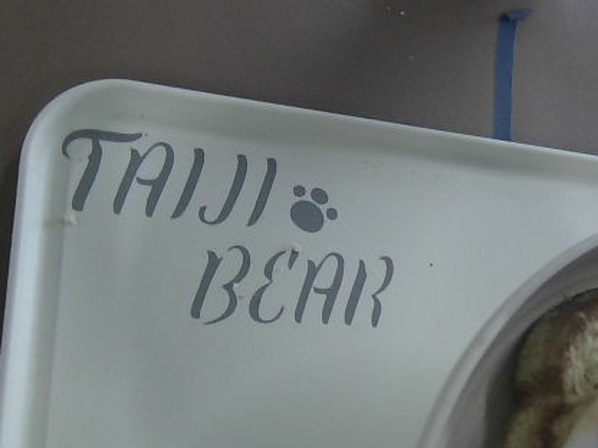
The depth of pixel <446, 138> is 12in.
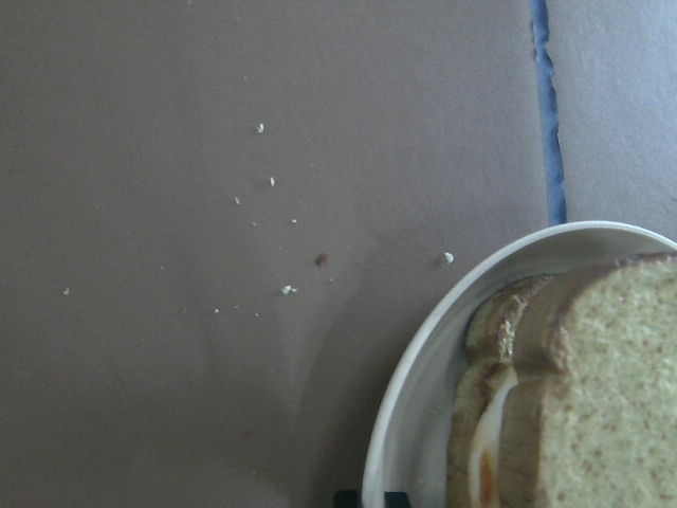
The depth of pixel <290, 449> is 7in.
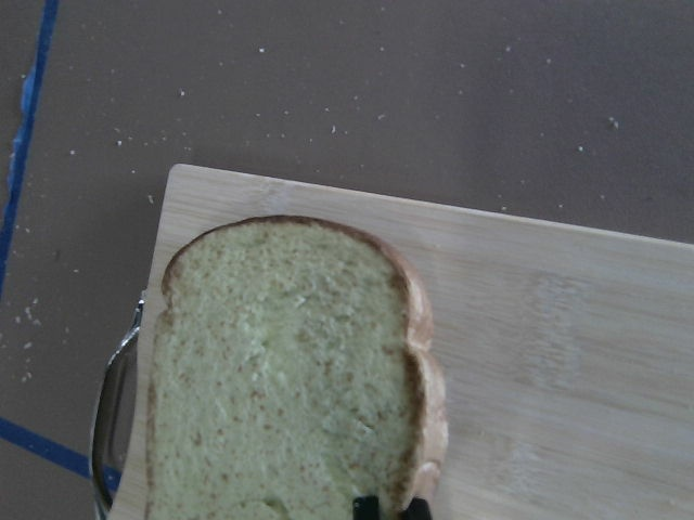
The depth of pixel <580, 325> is 6in.
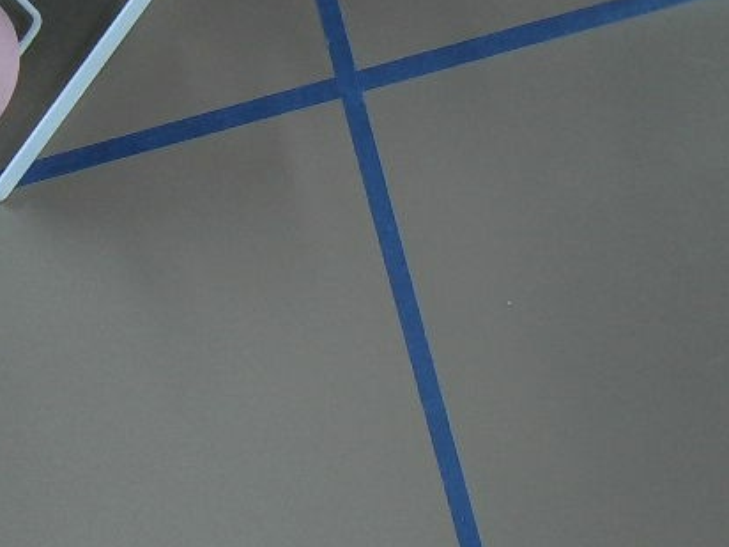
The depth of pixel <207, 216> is 15in.
